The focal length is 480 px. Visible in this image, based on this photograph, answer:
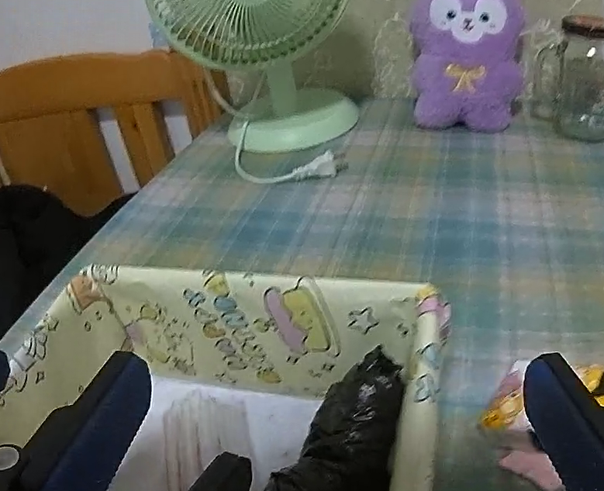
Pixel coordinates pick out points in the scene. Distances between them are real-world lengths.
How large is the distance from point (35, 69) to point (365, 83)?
64.7 centimetres

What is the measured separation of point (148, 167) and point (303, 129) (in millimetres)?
407

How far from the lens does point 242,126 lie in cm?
59.3

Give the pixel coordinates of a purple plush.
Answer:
(467, 44)

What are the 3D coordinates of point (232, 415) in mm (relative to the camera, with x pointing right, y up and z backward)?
(-42, -101, -270)

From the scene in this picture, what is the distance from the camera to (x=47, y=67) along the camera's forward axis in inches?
30.66

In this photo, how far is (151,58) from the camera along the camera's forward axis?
0.703m

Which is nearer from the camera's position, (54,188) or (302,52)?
(302,52)

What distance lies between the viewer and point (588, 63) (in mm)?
430

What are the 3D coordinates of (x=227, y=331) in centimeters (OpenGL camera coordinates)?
(-3.9, -4.5, -24.7)

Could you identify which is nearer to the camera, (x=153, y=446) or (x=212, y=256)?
(x=153, y=446)

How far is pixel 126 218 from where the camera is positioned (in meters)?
0.497

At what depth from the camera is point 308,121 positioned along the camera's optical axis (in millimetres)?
577

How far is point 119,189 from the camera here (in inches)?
36.76

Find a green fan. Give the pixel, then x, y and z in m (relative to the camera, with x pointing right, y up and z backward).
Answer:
(255, 17), at (-0.049, 0.225, -0.436)

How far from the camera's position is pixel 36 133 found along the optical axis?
89.7 centimetres

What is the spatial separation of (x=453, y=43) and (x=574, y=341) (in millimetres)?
367

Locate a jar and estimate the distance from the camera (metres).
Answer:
(587, 77), 0.439 metres

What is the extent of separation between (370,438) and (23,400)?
16.9cm

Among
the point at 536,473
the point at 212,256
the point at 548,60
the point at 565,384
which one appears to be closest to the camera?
the point at 565,384
